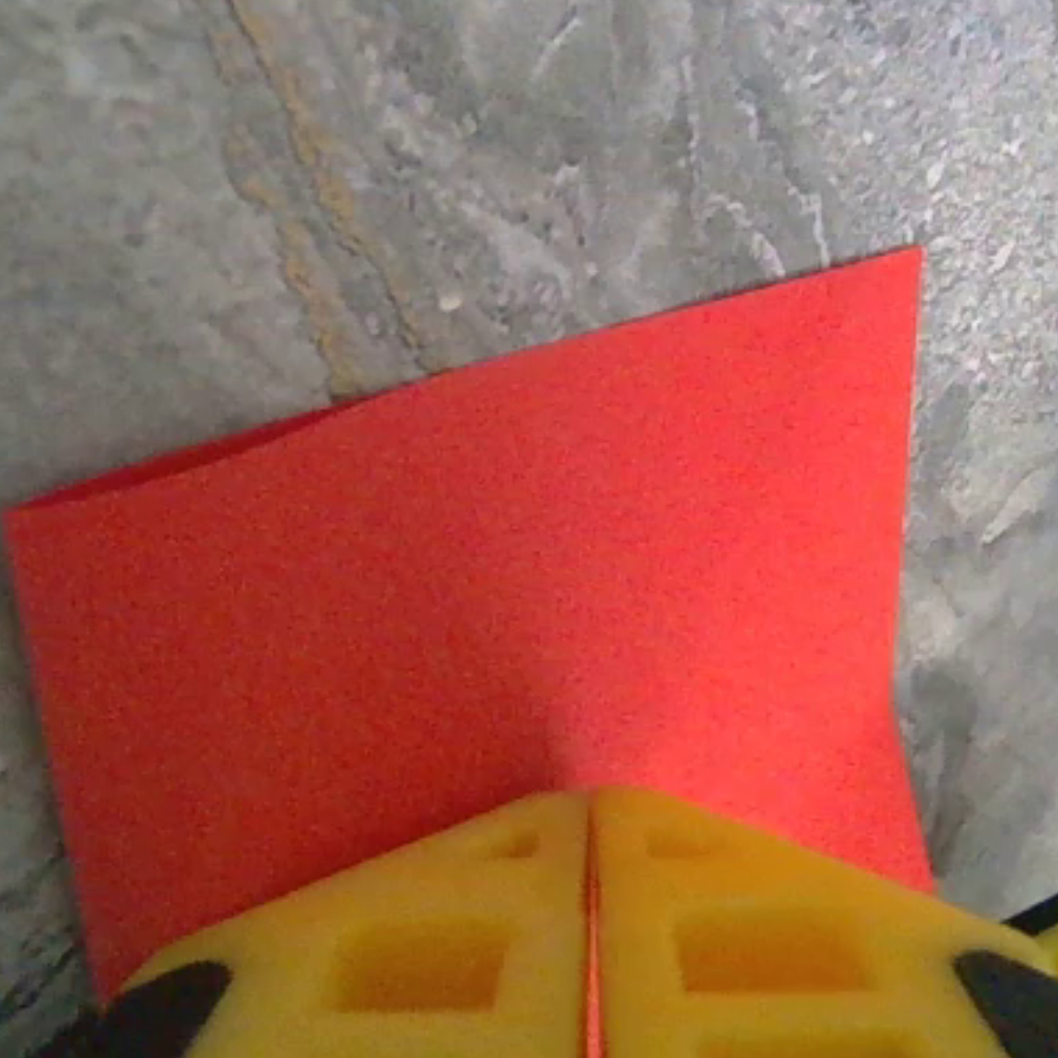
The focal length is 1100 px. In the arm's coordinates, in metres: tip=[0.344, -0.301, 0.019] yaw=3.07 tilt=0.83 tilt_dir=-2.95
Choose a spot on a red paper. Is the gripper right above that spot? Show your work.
Red paper: at (588, 561)
Going straight down, the gripper lands at: (556, 831)
Gap right in the image ≈ 0.002 m
Gap up in the image ≈ 0.025 m
Image right, in the arm's axes = (cos(yaw), sin(yaw)) = (cos(3.07), sin(3.07)) = (-0.997, 0.072)
Image up, in the arm's axes = (-sin(yaw), cos(yaw)) = (-0.072, -0.997)
Move = gap right * image right + gap up * image up = 0.002 * (-0.997, 0.072) + 0.025 * (-0.072, -0.997) = (-0.004, -0.025) m
Goal = tip + move = (0.344, -0.301) + (-0.004, -0.025) = (0.340, -0.326) m
Length of the move = sqrt((-0.004)^2 + (-0.025)^2) = 0.025 m
Lined up (within 0.02 m)? 0.025 >= 0.02, so no
